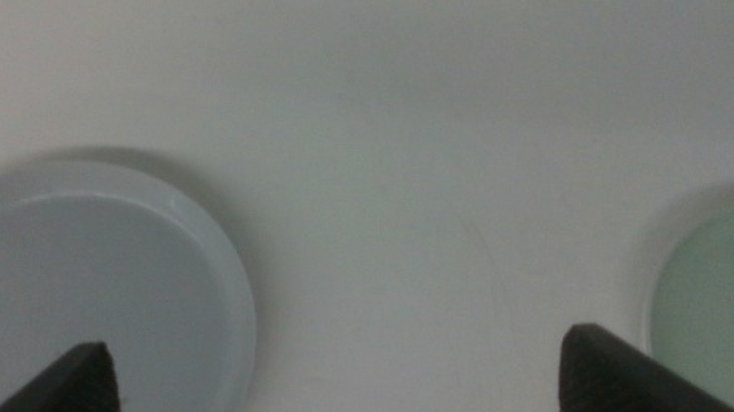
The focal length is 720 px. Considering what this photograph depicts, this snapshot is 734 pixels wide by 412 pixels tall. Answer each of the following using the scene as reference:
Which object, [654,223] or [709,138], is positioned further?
[709,138]

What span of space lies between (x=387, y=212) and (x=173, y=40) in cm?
16.6

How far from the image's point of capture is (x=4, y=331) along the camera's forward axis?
0.350m

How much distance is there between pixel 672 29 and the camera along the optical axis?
0.488m

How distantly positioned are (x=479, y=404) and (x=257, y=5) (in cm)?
27.0

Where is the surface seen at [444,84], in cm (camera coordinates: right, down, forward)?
(4.7, -7.5, 44.6)

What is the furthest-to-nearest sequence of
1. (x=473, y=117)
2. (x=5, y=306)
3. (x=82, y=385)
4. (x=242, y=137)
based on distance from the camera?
(x=473, y=117) > (x=242, y=137) > (x=5, y=306) > (x=82, y=385)

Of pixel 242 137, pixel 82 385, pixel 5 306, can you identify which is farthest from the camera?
pixel 242 137

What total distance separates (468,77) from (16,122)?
265 millimetres

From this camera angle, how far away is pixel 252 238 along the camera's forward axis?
38.9 cm

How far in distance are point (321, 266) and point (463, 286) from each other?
0.078 m

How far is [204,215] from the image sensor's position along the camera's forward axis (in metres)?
0.374

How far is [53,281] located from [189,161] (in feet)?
0.314

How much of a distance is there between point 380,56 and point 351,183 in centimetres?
8.9

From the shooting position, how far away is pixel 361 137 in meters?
0.423

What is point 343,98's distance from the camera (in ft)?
1.418

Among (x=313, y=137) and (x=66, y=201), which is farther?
(x=313, y=137)

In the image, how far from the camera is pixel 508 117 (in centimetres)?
44.3

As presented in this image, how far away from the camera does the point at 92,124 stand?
401 mm

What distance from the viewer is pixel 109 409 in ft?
0.361

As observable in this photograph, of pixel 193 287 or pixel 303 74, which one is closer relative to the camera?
pixel 193 287

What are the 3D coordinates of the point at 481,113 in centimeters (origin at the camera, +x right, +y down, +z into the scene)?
(6.9, -5.6, 44.2)

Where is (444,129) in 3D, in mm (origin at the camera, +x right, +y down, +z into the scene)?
(46, -46, 433)
